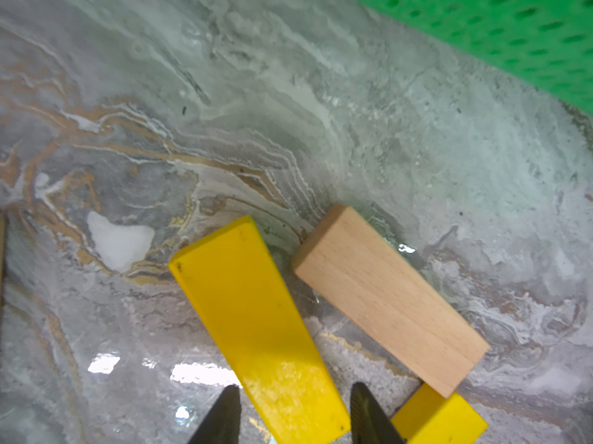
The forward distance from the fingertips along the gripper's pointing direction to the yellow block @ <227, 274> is 1.3 cm.
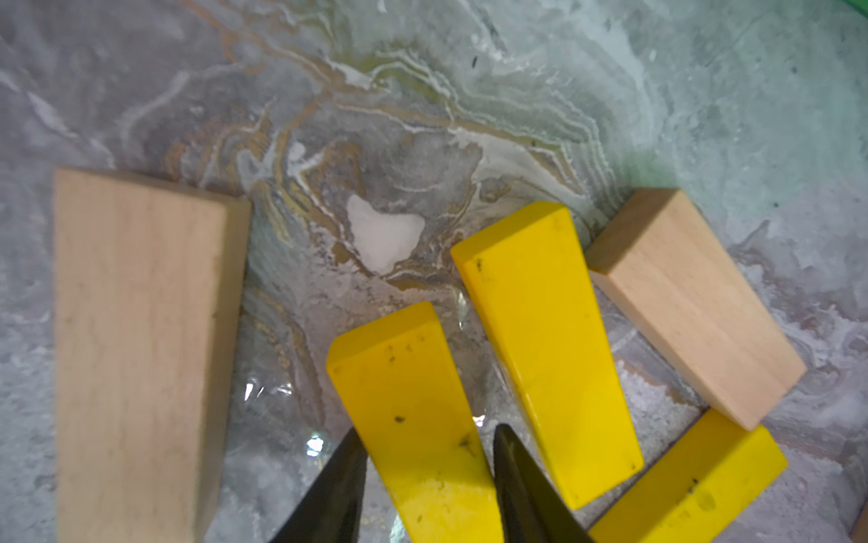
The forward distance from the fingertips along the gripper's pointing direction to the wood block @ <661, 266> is 1.3 cm.
